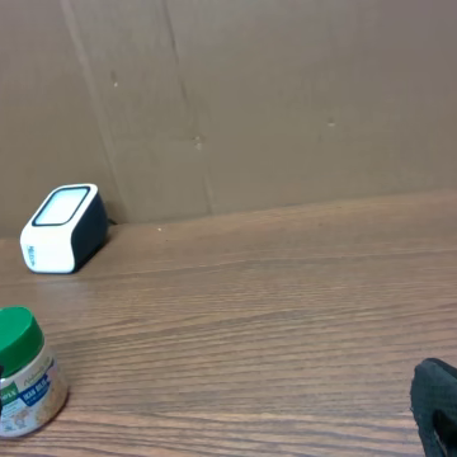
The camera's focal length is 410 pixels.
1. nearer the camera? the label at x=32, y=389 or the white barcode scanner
The label
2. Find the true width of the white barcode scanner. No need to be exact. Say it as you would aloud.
Six inches
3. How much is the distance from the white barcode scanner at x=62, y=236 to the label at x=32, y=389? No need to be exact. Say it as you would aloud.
Eleven inches
